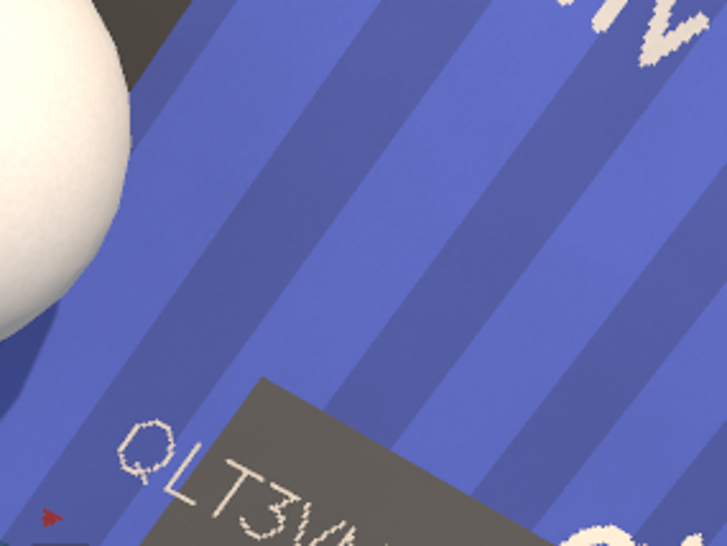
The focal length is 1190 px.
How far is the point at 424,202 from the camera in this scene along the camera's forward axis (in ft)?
0.597

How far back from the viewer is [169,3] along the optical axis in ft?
0.549

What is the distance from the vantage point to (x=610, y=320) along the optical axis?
0.193 meters

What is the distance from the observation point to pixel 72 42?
129 mm

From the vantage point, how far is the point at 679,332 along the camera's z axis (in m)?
0.195
